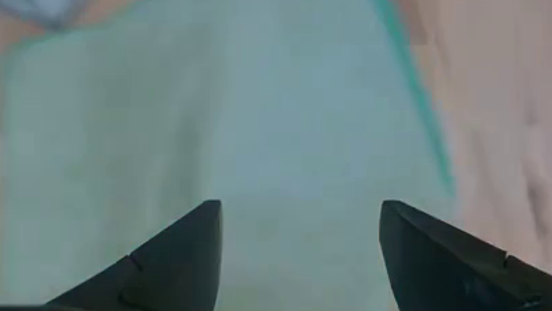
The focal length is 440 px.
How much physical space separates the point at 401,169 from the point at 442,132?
35 millimetres

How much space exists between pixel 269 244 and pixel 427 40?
6.76 inches

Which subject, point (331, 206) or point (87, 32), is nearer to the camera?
point (331, 206)

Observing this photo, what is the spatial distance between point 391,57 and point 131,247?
0.224 metres

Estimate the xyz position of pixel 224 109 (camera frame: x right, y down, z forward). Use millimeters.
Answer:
(-37, -33, 315)

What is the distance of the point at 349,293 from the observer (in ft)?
0.930

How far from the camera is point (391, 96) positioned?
294 millimetres

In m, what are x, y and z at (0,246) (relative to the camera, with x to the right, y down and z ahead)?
(-0.214, 0.070, 0.335)

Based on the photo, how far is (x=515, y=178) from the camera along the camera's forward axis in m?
0.274

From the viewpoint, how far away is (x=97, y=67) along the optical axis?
13.37 inches

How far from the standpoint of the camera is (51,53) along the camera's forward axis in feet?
1.146

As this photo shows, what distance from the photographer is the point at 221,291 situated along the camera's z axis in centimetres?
29.9

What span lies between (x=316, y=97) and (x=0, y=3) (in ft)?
0.940

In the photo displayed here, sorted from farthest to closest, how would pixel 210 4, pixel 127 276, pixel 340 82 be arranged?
pixel 210 4, pixel 340 82, pixel 127 276

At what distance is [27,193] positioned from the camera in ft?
1.106

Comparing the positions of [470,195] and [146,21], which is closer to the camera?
[470,195]

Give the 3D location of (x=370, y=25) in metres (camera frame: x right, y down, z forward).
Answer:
(0.064, -0.089, 0.303)

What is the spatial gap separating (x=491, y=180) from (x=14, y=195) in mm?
344

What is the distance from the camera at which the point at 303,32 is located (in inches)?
12.25

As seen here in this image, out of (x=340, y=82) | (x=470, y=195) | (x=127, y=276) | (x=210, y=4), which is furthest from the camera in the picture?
(x=210, y=4)

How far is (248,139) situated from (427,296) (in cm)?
23.3

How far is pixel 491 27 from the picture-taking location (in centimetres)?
28.8
